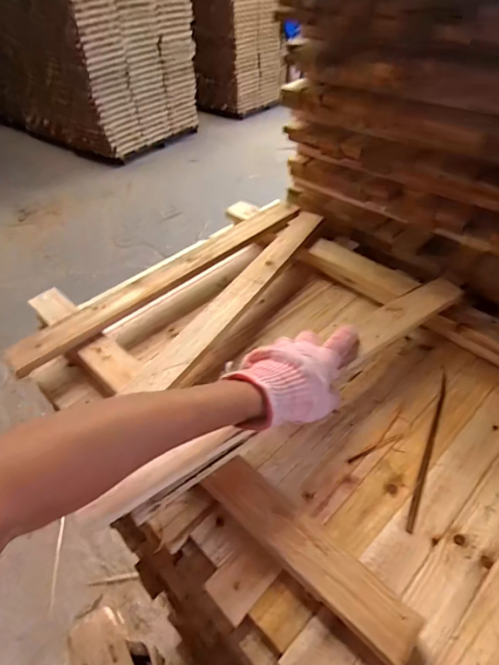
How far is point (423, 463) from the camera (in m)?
0.451
